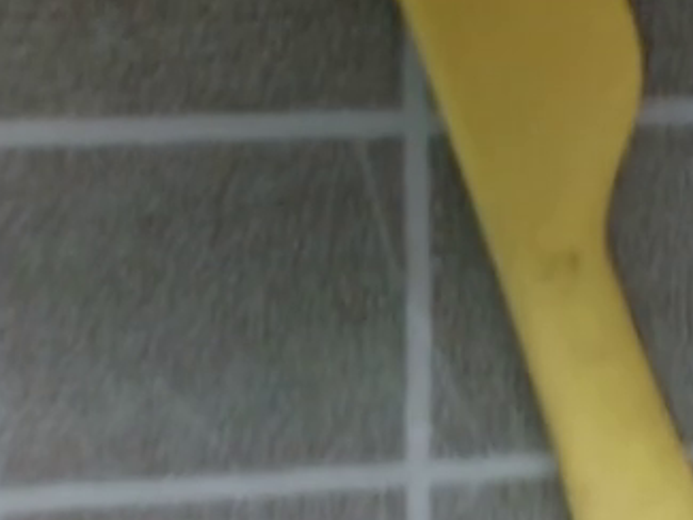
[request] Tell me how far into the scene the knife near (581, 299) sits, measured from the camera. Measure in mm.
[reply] around 154 millimeters
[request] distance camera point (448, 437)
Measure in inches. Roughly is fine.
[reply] around 6 inches
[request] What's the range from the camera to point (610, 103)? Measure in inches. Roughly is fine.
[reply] around 6 inches
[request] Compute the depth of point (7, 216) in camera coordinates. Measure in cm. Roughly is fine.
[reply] around 14 centimeters
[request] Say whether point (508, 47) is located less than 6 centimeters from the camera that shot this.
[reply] no
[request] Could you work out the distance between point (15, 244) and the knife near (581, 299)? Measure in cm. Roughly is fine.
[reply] around 7 centimeters
